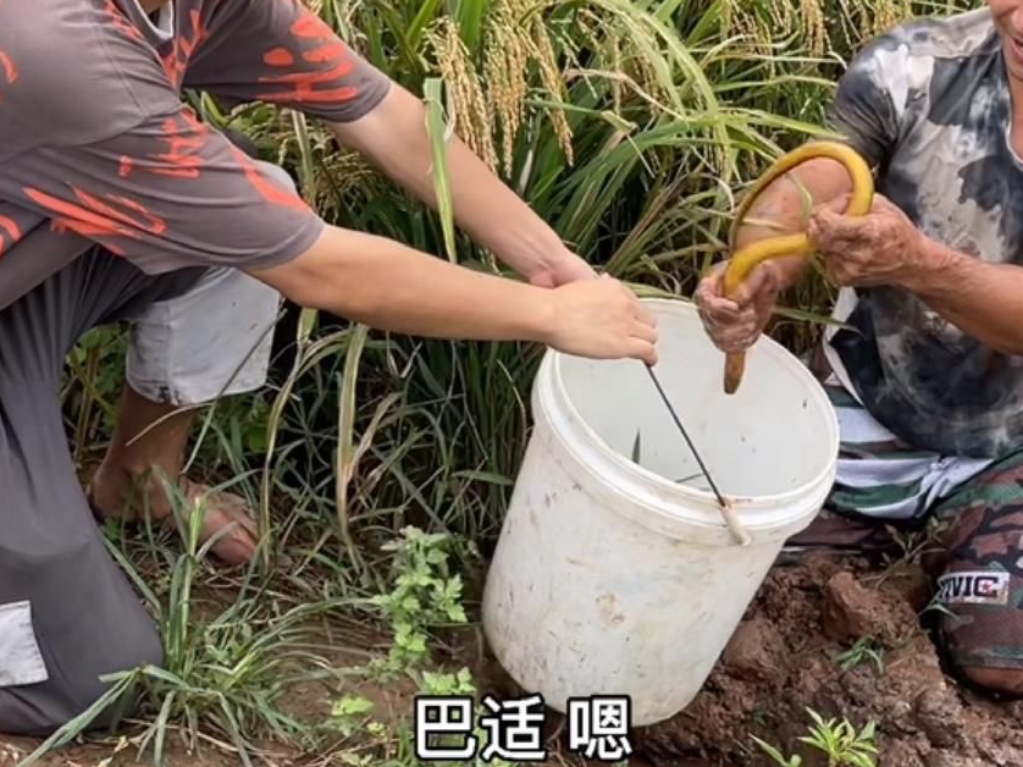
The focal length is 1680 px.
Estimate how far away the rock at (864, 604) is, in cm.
254.3
